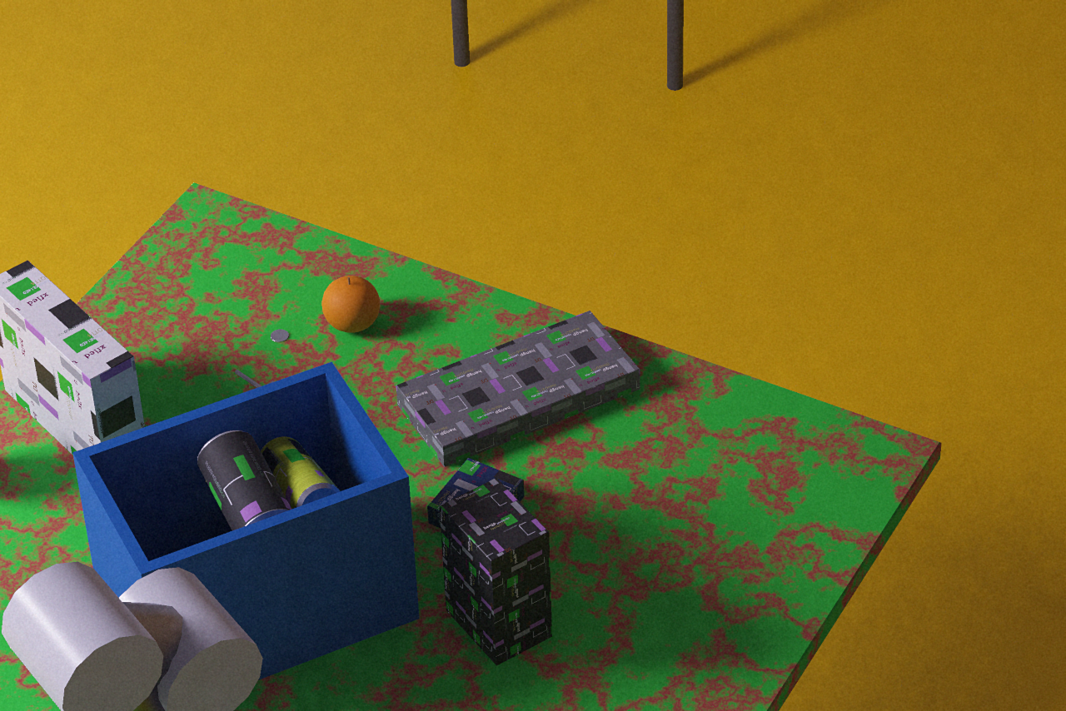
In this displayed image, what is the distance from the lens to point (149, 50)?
552.2cm

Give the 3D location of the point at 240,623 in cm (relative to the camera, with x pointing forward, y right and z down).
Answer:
(327.7, -30.8, 28.2)

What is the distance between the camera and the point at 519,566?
3.273 metres

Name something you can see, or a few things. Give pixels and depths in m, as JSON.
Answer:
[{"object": "can", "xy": [296, 472], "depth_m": 3.319}, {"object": "coin", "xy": [279, 335], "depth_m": 3.746}]

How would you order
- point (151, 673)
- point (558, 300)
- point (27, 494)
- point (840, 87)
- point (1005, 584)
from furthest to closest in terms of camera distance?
1. point (840, 87)
2. point (558, 300)
3. point (1005, 584)
4. point (27, 494)
5. point (151, 673)

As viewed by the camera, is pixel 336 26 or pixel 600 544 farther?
pixel 336 26

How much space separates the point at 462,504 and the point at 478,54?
7.526 ft

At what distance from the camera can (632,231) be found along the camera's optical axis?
512.5cm

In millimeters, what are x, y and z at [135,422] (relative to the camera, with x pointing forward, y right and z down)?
(3534, -452, 76)

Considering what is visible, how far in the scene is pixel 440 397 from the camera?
11.857ft

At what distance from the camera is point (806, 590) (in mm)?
3421

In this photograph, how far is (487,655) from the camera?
11.028 feet

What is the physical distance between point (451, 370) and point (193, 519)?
394mm

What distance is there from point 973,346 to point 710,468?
4.689 feet

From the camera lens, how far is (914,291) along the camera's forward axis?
16.399 feet

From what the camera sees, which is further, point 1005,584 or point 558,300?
point 558,300

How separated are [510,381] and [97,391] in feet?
1.597

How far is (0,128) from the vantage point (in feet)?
17.614
